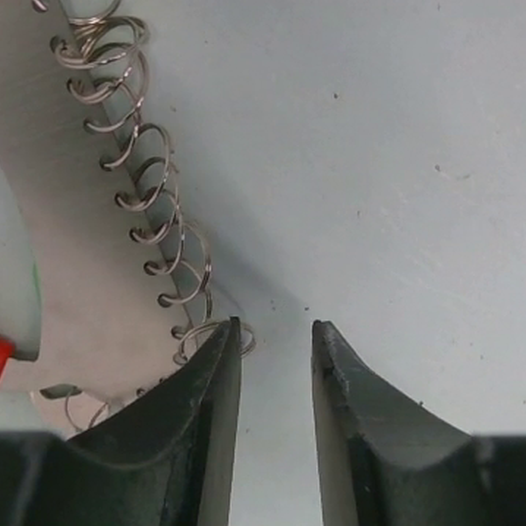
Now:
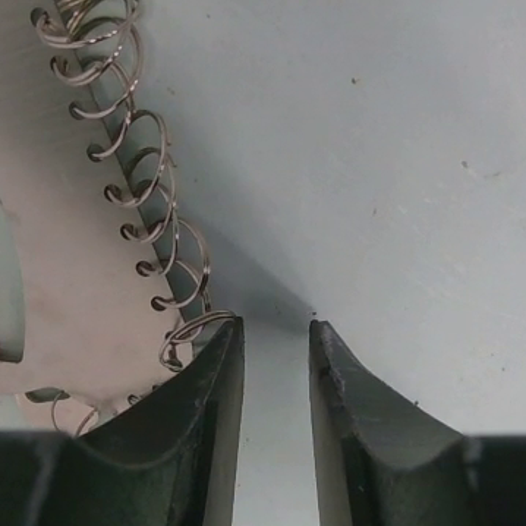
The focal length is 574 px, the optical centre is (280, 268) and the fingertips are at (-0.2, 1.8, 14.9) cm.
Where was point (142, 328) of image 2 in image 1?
[150, 324]
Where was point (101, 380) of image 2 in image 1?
[111, 375]
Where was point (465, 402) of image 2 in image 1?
[447, 390]
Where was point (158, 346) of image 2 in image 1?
[165, 341]
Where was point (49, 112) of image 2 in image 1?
[64, 127]
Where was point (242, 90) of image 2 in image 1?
[236, 105]
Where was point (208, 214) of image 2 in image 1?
[208, 218]
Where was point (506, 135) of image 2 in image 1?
[473, 141]
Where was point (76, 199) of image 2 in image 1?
[89, 207]
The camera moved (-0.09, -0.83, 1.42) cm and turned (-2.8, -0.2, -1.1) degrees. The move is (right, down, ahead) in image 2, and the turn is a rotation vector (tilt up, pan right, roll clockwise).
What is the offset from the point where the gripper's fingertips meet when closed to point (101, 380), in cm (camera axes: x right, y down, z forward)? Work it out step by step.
Match in image 1: (111, 375)
Lens distortion: small
With the camera's turn undone = (111, 375) rotated by (2.8, 0.2, 1.1) degrees = (113, 343)
Parallax in y = 343 - 380 = -37 px
Pixels from centre = 343 - 268 = 75 px
Depth = (focal length * move down - pixels from centre * move ahead) / parallax = (574 * (-0.83) - 75 * 1.42) / (-37) = (-476.42 - 106.5) / (-37) = -582.92 / (-37) = 15.8 cm
Right of the camera = (x - centre x) * depth / focal length = (101 - 280) * 15.8 / 574 = -4.9 cm
Down from the camera = (y - centre y) * depth / focal length = (380 - 268) * 15.8 / 574 = 3.1 cm
From the fingertips = (right, down, depth) - fingertips = (-4.9, 3.1, 15.8) - (-0.2, 1.8, 14.9) = (-4.7, 1.3, 0.9) cm
Between the fingers? maybe
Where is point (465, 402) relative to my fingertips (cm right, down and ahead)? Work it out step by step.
Match in image 1: (447, 390)
Lens distortion: small
With the camera's turn undone = (447, 390) rotated by (2.8, 0.2, 1.1) degrees = (446, 364)
Parallax in y = 364 - 402 = -38 px
Pixels from centre = 364 - 268 = 96 px
Depth = (focal length * move down - pixels from centre * move ahead) / parallax = (574 * (-0.83) - 96 * 1.42) / (-38) = (-476.42 - 136.32) / (-38) = -612.74 / (-38) = 16.1 cm
Right of the camera = (x - centre x) * depth / focal length = (465 - 280) * 16.1 / 574 = 5.2 cm
Down from the camera = (y - centre y) * depth / focal length = (402 - 268) * 16.1 / 574 = 3.8 cm
From the fingertips = (right, down, depth) - fingertips = (5.2, 3.8, 16.1) - (-0.2, 1.8, 14.9) = (5.4, 2.0, 1.2) cm
Between the fingers? no
